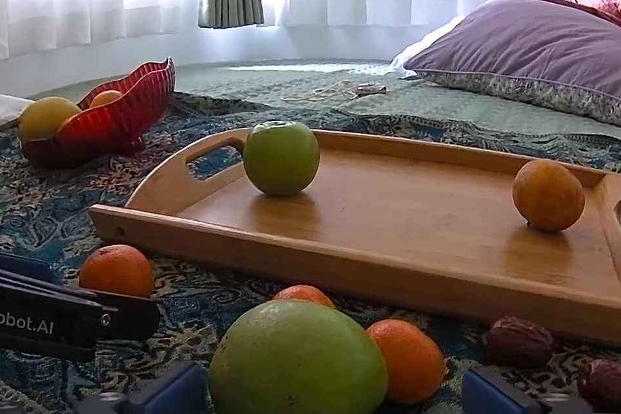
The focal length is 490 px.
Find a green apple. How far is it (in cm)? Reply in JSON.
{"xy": [281, 150], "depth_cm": 33.6}
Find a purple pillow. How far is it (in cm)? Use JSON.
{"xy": [544, 53], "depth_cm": 86.7}
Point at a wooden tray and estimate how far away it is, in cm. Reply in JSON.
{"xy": [404, 223], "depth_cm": 31.8}
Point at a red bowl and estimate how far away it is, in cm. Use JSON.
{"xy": [107, 130], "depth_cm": 46.2}
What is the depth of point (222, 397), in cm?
14.1
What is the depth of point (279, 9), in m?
1.725
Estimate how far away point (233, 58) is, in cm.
189.6
